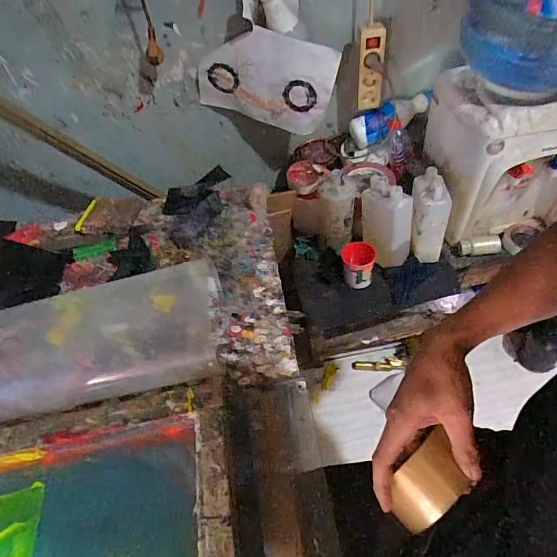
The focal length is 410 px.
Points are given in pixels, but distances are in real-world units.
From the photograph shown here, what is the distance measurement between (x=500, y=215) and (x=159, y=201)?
2.496 ft

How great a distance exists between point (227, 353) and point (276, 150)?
65.8cm

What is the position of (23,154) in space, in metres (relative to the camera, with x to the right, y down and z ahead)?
(-0.571, -0.280, 0.935)

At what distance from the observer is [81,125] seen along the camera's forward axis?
0.917 meters

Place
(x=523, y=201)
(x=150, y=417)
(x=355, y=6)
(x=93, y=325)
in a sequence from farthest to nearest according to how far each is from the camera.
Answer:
(x=355, y=6) → (x=523, y=201) → (x=93, y=325) → (x=150, y=417)

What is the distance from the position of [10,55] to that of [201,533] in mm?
878

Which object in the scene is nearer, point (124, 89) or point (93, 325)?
point (93, 325)

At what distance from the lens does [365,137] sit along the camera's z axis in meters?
0.993

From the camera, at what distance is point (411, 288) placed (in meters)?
0.949

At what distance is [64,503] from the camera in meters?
0.470

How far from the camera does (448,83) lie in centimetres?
81.0

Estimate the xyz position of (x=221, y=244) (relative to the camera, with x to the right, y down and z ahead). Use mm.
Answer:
(-93, -58, 682)

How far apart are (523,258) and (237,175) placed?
0.736 m

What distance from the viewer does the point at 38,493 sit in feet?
1.558

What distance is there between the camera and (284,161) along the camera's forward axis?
1.085 metres

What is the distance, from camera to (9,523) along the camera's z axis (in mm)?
456

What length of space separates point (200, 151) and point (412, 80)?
543mm

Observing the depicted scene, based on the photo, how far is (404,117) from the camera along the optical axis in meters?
0.990

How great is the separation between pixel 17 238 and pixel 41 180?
1.169 ft

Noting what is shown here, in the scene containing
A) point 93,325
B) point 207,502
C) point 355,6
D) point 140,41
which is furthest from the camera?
point 355,6

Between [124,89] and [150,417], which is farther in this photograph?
[124,89]

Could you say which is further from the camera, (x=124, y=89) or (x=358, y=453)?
(x=358, y=453)

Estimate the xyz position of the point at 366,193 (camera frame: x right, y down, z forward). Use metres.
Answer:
(0.179, -0.175, 0.826)
